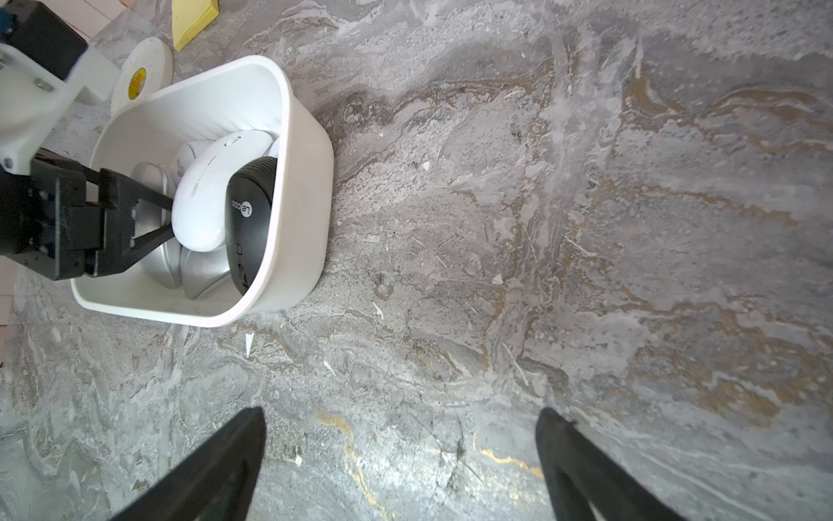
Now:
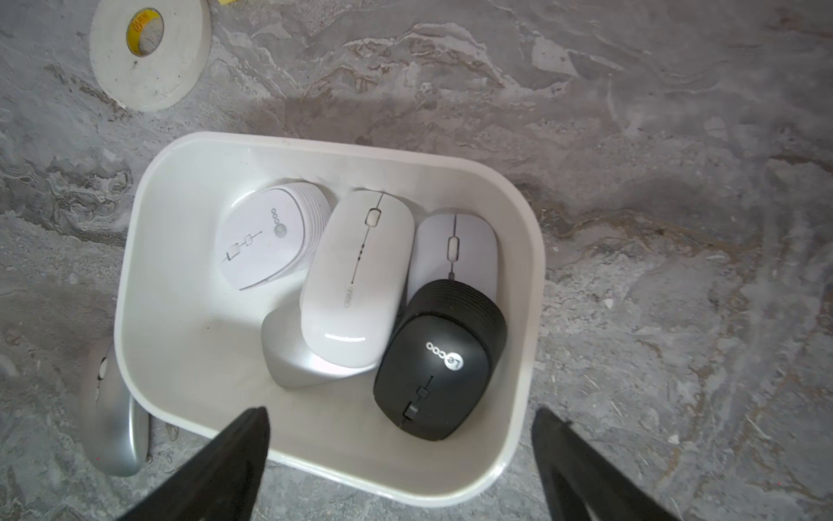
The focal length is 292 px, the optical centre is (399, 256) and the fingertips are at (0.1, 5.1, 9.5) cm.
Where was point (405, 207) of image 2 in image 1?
[267, 135]
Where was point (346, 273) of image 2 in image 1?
[197, 175]
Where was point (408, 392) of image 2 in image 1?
[234, 254]
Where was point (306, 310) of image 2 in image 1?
[174, 212]
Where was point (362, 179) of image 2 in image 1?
[228, 118]
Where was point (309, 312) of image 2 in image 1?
[175, 212]
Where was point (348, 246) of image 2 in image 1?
[205, 160]
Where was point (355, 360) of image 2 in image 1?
[207, 241]
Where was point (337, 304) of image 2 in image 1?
[188, 197]
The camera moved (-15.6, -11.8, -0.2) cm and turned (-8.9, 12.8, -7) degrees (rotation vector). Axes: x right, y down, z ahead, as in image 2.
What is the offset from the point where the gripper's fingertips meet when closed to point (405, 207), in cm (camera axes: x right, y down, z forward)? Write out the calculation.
Match in image 1: (267, 135)
Lens distortion: small
With the camera's turn undone = (267, 135) rotated by (8.9, -12.8, 7) degrees = (184, 30)
Disparity in x = 184 − 405 = -221 px
Pixels from centre = 184 − 399 = -215 px
Depth = (focal length × move right − pixels from centre × move ahead) ÷ disparity = (292 × (-15.6) − (-215) × (-0.2)) ÷ (-221) = (-4555.2 − 43) ÷ (-221) = -4598.2 ÷ (-221) = 20.8 cm
Right of the camera ≈ 0.4 cm
Down from the camera ≈ -3.3 cm
From the fingertips = (right, down, depth) − fingertips = (0.4, -3.3, 20.8) − (0.1, 5.1, 9.5) = (0.3, -8.4, 11.3) cm
Between the fingers? no
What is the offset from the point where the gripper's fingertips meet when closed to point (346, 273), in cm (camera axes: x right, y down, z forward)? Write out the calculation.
Match in image 1: (197, 175)
Lens distortion: small
With the camera's turn undone = (197, 175) rotated by (8.9, -12.8, 7) degrees = (78, 62)
Disparity in x = 78 − 346 = -268 px
Pixels from centre = 78 − 399 = -321 px
Depth = (focal length × move right − pixels from centre × move ahead) ÷ disparity = (292 × (-15.6) − (-321) × (-0.2)) ÷ (-268) = (-4555.2 − 64.2) ÷ (-268) = -4619.4 ÷ (-268) = 17.2 cm
Right of the camera = (x − centre x) × depth ÷ focal length = (346 − 399) × 17.2 ÷ 292 = -3.1 cm
Down from the camera = (y − centre y) × depth ÷ focal length = (273 − 256) × 17.2 ÷ 292 = 1.0 cm
From the fingertips = (right, down, depth) − fingertips = (-3.1, 1.0, 17.2) − (0.1, 5.1, 9.5) = (-3.2, -4.1, 7.7) cm
Between the fingers? no
